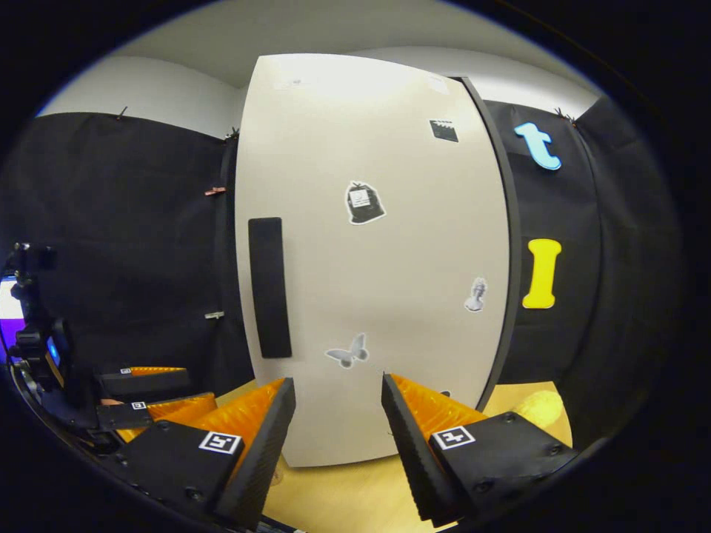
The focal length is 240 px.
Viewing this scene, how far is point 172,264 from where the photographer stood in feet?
2.675

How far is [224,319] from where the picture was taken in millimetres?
1002

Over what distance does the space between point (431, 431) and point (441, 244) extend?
0.233 meters

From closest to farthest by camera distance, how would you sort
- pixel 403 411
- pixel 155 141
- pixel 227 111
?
1. pixel 403 411
2. pixel 155 141
3. pixel 227 111

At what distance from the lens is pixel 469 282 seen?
0.893 ft

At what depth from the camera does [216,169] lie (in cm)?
97.7

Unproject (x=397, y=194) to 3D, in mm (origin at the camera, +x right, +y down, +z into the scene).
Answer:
(50, -95, 264)

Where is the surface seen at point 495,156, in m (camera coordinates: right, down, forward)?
(0.200, -0.172, 0.256)

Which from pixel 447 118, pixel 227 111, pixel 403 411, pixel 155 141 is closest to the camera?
pixel 403 411

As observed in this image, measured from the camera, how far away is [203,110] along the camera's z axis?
2.809 ft

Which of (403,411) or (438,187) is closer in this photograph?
(403,411)

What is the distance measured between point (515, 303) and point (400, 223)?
202 mm

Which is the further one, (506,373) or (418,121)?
(506,373)

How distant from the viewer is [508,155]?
646 mm

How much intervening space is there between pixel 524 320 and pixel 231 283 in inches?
48.48

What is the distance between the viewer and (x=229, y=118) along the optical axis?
101.9 cm

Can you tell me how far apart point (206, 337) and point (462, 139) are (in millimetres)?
1221

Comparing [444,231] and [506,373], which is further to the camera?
[506,373]

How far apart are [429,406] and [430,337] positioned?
191 millimetres

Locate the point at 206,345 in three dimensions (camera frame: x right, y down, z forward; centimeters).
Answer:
(-70.1, 42.8, 91.0)

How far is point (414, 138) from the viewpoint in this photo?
0.846 ft

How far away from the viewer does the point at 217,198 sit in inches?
39.07

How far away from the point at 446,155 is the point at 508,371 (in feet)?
2.948
